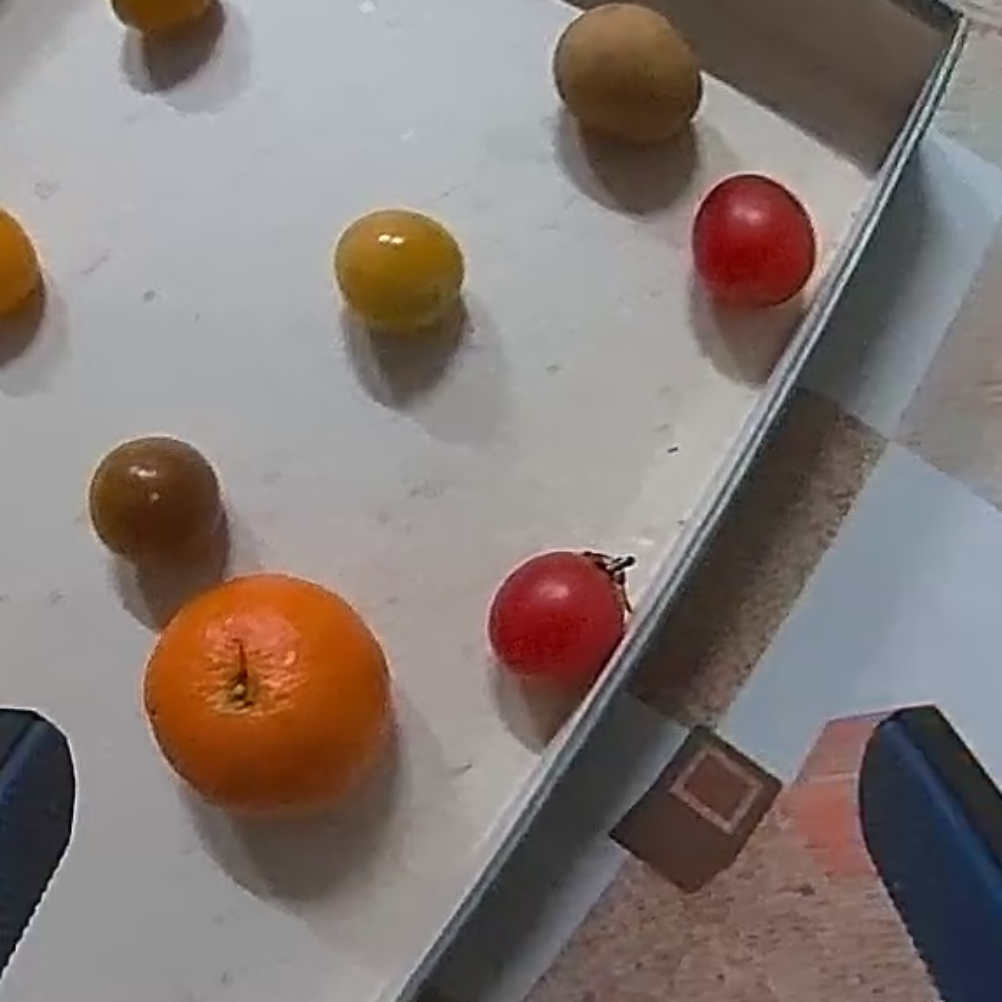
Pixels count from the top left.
Depth estimate for the orange @ column 271, row 686, please. No need to be exact. about 15cm
Not the length, the width: how wide is the orange @ column 271, row 686? No need to be exact. about 4cm
Judging by the image, how wide do you think the red tomato @ column 754, row 245 is? No need to be exact. about 2cm
Estimate depth: the brown fruit @ column 629, row 79. No need to be exact. about 18cm
Where along the depth axis is the red tomato @ column 754, row 245, counting from the camera? No need to be exact. about 18cm
